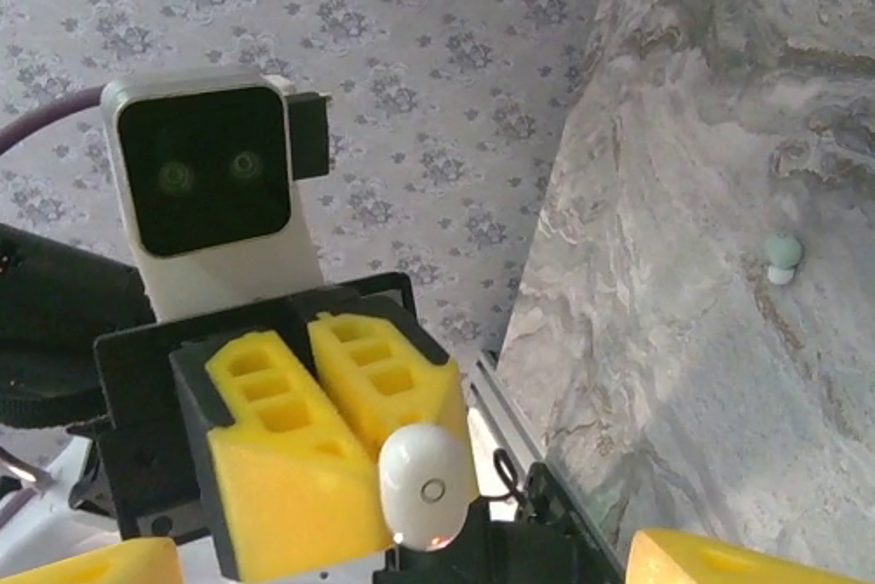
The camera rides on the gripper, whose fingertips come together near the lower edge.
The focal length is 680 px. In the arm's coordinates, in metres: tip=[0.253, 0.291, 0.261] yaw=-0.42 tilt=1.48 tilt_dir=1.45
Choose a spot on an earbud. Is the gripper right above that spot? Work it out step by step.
Earbud: at (427, 485)
Spot straight below the gripper: right of the image
Offset right in the image ≈ -0.006 m
Offset up in the image ≈ 0.017 m
Image right, in the arm's axes = (cos(yaw), sin(yaw)) = (cos(-0.42), sin(-0.42)) = (0.913, -0.408)
Image up, in the arm's axes = (-sin(yaw), cos(yaw)) = (0.408, 0.913)
Move = offset right * image right + offset up * image up = -0.006 * (0.913, -0.408) + 0.017 * (0.408, 0.913) = (0.001, 0.018) m
Goal = tip + move = (0.253, 0.291) + (0.001, 0.018) = (0.254, 0.309) m
Length of the move = sqrt(0.001^2 + 0.018^2) = 0.018 m
Lined up (within 0.02 m)? 0.018 < 0.02, so yes
